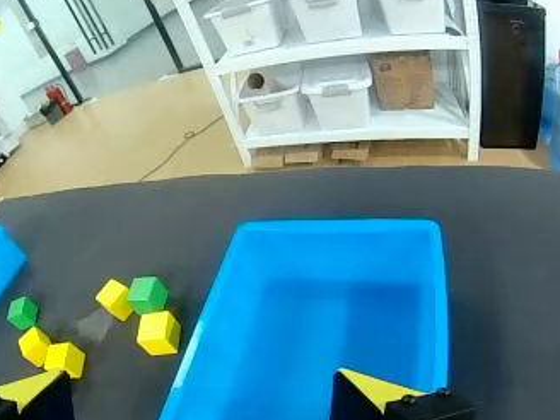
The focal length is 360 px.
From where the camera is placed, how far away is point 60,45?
10.520ft

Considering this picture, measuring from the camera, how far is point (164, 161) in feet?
6.72

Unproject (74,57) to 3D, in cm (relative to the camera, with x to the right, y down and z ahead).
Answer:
(-219.3, -180.2, 331.9)

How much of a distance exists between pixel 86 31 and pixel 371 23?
3.15 m

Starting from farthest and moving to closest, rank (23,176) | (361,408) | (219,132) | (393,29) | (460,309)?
1. (23,176)
2. (219,132)
3. (393,29)
4. (460,309)
5. (361,408)

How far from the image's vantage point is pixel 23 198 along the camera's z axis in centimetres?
68.1

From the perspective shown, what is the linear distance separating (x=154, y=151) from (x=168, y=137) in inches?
5.89

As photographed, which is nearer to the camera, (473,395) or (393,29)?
(473,395)

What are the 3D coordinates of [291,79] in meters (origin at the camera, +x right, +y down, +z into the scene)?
(0.063, -0.568, 1.507)

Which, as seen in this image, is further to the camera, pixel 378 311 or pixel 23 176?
pixel 23 176

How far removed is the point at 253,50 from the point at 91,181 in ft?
4.69

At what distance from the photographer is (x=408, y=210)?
37.5 cm

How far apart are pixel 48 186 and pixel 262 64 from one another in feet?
6.42

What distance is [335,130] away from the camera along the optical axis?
1.56 m

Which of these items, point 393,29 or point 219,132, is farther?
point 219,132

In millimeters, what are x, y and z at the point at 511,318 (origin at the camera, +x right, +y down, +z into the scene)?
(205, 84, 256)

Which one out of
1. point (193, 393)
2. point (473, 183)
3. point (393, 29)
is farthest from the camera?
point (393, 29)

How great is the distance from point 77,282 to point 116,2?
3510mm

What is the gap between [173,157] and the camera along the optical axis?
2.05 meters

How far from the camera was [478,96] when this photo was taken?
1.25 metres

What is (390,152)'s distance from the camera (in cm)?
158.3

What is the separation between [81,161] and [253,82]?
1741mm

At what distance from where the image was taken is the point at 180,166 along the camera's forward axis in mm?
1957
